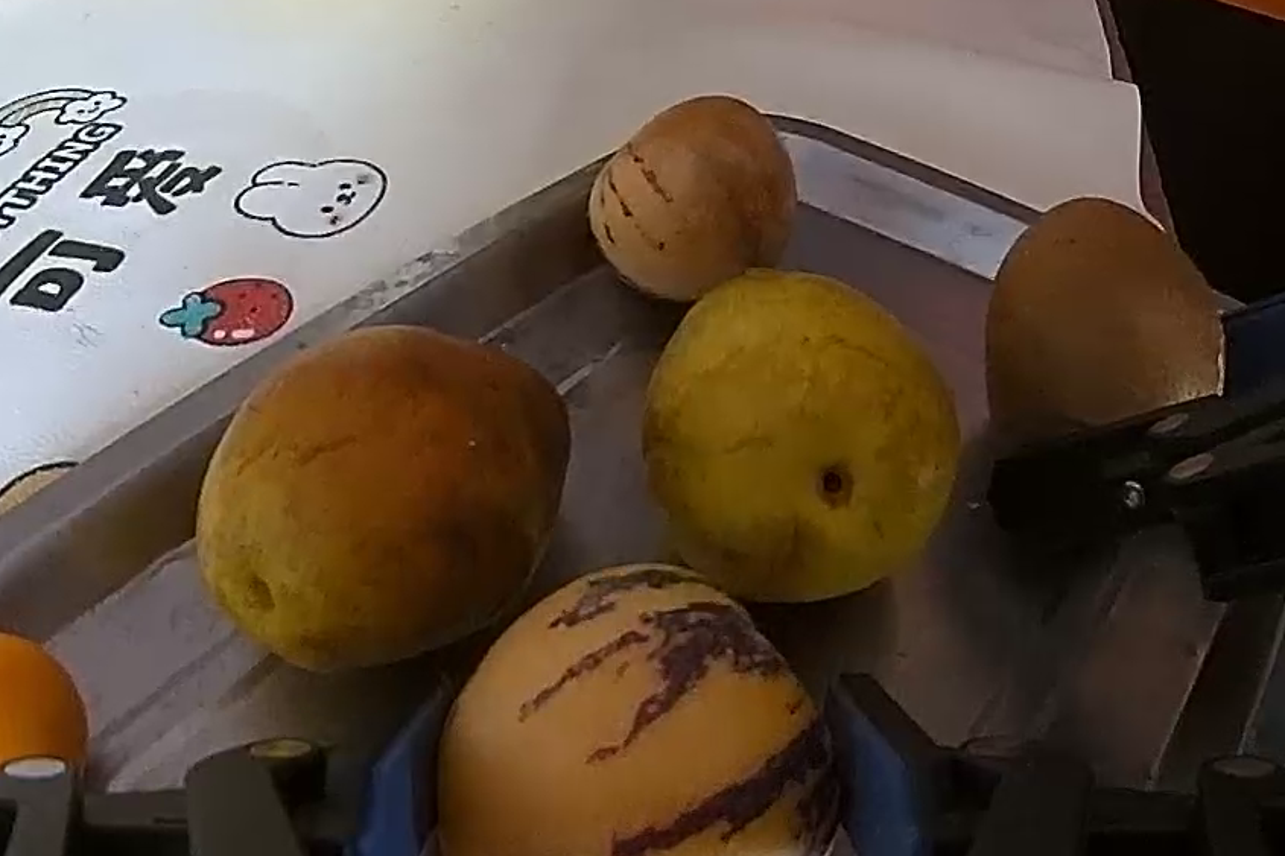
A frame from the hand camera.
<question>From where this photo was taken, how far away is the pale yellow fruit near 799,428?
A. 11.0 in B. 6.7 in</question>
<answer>B. 6.7 in</answer>
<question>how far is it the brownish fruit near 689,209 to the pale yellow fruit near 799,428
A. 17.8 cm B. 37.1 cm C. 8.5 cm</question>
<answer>C. 8.5 cm</answer>
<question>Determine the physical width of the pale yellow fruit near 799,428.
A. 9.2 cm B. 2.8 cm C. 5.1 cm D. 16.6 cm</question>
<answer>C. 5.1 cm</answer>
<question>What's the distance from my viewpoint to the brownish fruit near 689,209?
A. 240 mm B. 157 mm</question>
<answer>A. 240 mm</answer>
